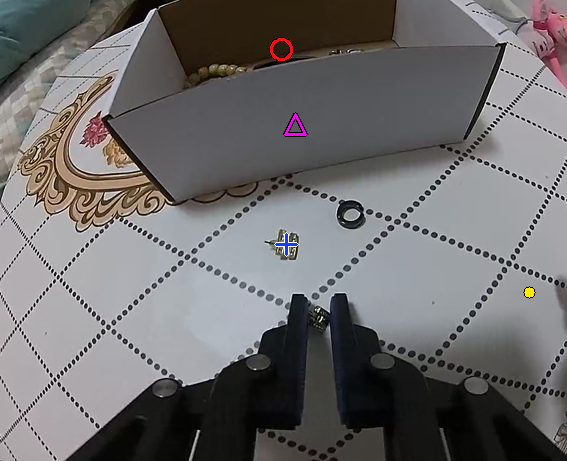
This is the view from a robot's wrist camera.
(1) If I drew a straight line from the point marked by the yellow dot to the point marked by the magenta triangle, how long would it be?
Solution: Roughly 14.2 cm
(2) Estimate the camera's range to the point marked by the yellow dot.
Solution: Roughly 11.3 cm
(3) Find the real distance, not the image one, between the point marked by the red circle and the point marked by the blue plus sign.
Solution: Roughly 15.6 cm
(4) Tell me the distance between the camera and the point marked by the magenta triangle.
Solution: Roughly 12.9 cm
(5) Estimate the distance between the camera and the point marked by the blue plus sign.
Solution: Roughly 14.7 cm
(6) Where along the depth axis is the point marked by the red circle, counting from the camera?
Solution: Roughly 20.4 cm
